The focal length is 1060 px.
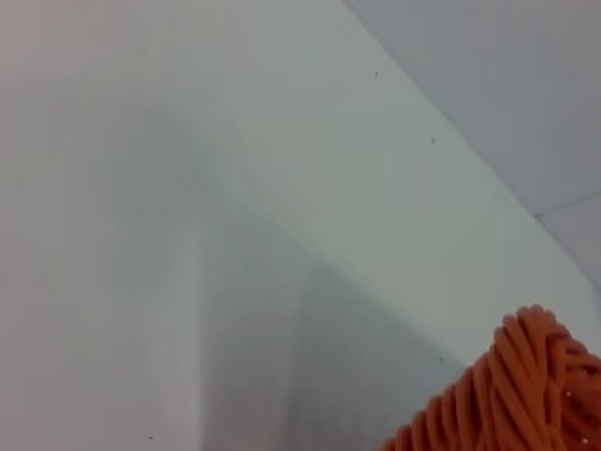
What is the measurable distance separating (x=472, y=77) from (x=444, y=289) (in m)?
0.107

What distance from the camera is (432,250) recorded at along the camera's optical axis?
0.480m

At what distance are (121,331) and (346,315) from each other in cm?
12.8

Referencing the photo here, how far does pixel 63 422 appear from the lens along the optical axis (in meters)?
0.243

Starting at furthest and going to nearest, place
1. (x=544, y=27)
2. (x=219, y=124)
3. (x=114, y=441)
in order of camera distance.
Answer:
(x=544, y=27) → (x=219, y=124) → (x=114, y=441)

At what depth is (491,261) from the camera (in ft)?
1.785

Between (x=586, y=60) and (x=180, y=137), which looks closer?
(x=180, y=137)

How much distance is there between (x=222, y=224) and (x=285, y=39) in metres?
0.120

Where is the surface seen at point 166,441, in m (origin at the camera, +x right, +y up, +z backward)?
(-0.034, -0.055, -0.271)

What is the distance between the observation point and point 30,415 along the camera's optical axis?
0.771 ft

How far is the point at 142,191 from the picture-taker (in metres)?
0.302

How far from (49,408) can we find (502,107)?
0.344m

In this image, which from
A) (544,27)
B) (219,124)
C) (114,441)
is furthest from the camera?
(544,27)

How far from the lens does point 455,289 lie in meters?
0.487

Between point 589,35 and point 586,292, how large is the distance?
22.8 cm

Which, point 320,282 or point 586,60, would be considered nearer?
point 320,282

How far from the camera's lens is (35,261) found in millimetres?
254

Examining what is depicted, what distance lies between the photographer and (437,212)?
1.646ft

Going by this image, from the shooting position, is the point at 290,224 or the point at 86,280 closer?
the point at 86,280

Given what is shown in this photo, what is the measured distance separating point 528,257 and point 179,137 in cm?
31.9

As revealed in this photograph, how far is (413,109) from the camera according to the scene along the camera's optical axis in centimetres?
52.0

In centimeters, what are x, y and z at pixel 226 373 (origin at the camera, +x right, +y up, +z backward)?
(-2.1, -4.2, -30.4)

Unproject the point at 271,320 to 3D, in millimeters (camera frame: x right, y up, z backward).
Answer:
(-9, -30, -336)
